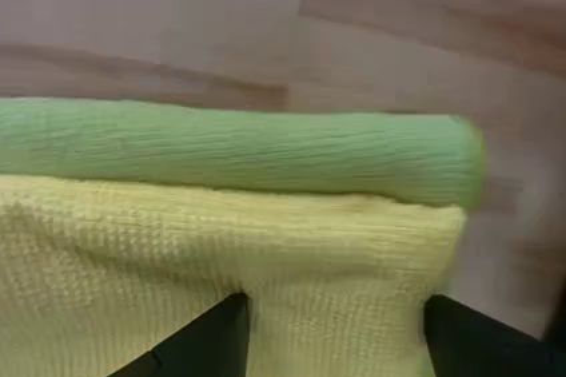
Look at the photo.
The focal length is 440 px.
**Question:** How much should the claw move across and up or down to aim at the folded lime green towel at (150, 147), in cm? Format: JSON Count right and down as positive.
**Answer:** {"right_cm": -4.8, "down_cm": -4.1}

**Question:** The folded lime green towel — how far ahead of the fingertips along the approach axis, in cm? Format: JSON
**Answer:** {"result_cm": 0.6}

